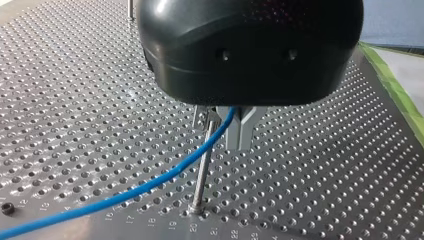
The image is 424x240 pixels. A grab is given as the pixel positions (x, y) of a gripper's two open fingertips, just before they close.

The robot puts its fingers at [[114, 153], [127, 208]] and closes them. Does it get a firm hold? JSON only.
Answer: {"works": false, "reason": "misses"}

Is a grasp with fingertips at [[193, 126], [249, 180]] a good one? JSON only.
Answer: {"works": false, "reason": "slips"}

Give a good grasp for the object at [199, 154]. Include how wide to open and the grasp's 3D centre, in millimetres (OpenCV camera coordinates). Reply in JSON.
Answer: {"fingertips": [[98, 135], [210, 195]], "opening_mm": 90, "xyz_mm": [-42, 22, 198]}

